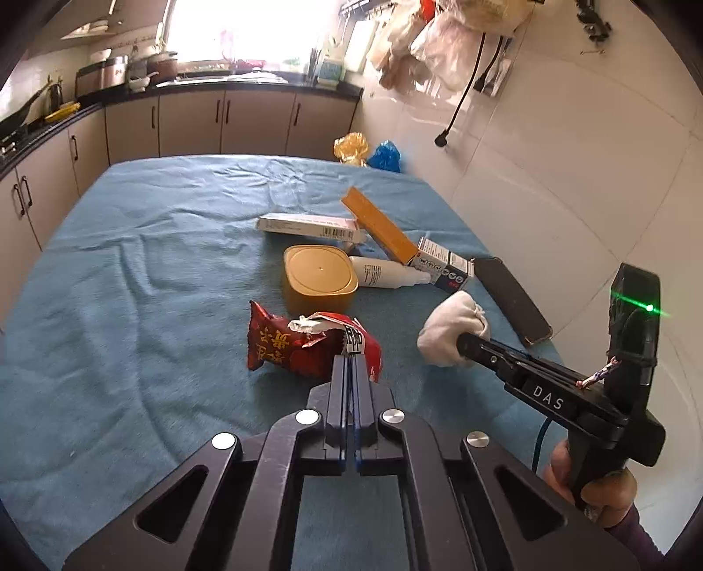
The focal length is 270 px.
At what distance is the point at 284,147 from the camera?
1290 millimetres

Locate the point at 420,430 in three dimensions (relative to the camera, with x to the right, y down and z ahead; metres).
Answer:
(0.020, 0.040, 0.068)

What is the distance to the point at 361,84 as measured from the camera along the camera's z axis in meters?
1.138

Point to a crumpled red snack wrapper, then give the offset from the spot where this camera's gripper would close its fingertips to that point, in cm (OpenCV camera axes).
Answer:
(299, 347), offset (-3.1, 0.0, 3.3)

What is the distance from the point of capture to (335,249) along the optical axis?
268 mm

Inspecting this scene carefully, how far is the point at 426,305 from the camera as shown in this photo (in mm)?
293

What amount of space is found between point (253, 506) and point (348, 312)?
0.714 feet

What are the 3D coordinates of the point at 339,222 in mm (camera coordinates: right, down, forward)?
(-12, -79, 299)

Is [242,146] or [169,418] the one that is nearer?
[169,418]

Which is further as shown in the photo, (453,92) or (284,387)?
(453,92)

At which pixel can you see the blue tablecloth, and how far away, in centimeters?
(132, 308), 18.6 centimeters

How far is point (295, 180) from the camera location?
415mm

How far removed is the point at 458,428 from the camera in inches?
7.80

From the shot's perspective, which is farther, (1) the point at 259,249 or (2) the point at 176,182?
(2) the point at 176,182

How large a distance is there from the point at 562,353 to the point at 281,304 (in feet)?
1.685

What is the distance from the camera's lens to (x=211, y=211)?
0.307 meters

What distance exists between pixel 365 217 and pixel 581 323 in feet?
1.442

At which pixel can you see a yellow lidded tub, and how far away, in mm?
(319, 277), 235 mm

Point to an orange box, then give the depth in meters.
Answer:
[380, 226], 0.285 meters

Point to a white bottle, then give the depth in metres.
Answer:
(382,272), 0.274 metres

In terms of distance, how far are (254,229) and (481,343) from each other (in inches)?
10.55

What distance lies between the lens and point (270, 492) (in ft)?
0.152
